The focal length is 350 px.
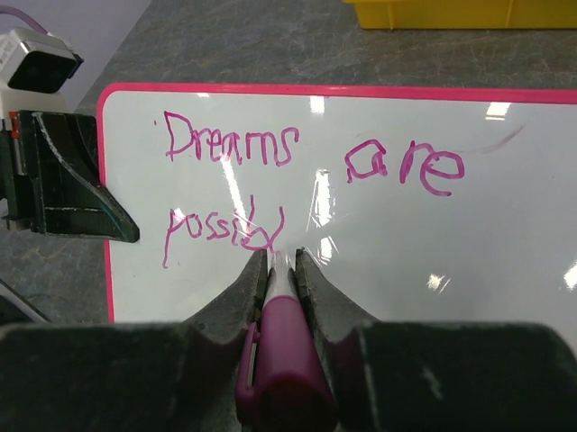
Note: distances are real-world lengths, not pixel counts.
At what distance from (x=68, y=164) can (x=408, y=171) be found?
0.833 ft

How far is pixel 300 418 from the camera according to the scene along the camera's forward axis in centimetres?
6.5

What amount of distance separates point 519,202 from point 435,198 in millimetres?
36

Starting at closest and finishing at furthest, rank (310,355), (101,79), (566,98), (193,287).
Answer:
(310,355) < (566,98) < (193,287) < (101,79)

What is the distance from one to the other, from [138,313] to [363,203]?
0.237 meters

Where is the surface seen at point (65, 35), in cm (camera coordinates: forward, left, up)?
(67.3, 42.8, 35.0)

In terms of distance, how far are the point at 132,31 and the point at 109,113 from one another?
55.7 cm

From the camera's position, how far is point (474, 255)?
0.557 ft

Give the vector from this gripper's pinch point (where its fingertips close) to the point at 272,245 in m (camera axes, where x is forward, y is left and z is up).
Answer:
(0.078, 0.007, 0.000)

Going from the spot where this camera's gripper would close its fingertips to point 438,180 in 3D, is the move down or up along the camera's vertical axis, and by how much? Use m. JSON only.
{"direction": "up", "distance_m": 0.036}

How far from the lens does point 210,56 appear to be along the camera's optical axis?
0.567 meters

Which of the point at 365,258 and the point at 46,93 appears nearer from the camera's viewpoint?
the point at 365,258

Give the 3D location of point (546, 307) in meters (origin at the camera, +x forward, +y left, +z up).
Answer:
(0.158, -0.118, -0.041)

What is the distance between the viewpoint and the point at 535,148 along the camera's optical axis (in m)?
0.151

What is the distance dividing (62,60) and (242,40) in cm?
33.0

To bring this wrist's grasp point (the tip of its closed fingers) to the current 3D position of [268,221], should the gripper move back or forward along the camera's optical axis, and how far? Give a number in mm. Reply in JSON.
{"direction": "forward", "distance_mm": 76}

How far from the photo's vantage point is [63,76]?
293mm

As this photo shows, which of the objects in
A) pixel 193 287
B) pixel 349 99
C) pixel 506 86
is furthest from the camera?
pixel 506 86

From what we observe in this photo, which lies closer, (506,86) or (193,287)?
(193,287)

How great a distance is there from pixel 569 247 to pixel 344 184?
0.346ft

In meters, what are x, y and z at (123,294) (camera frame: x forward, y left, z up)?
(0.311, 0.144, -0.069)

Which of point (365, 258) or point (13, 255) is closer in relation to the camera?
point (365, 258)

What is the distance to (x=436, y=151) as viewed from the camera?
0.172m

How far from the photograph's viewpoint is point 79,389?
0.031 metres

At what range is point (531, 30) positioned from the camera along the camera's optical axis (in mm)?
368

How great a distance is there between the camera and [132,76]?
0.633m

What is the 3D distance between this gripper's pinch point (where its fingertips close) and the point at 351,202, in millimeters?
66
